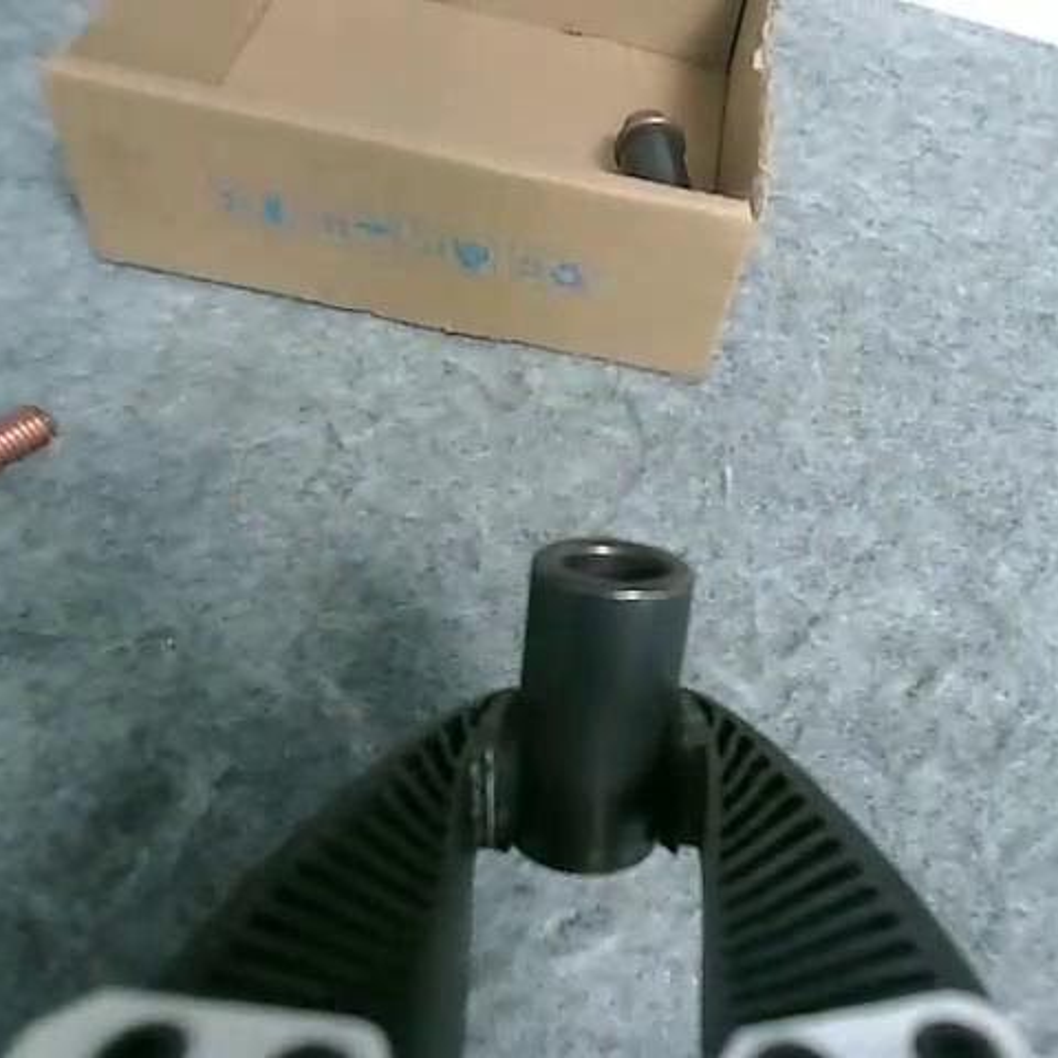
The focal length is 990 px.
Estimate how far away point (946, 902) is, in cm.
18.6
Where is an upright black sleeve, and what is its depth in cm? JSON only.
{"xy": [607, 664], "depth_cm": 11.5}
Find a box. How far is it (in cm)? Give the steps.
Location: (422, 221)
Endpoints: (73, 189), (763, 189)
Size in the image = 763 - 73 = 690 px
Actual size ≈ 15.4 cm
Distance = focal length · actual size / size in the image = 990 · 15.4 / 690 = 22.1 cm
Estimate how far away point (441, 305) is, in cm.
23.9
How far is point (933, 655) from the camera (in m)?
0.216
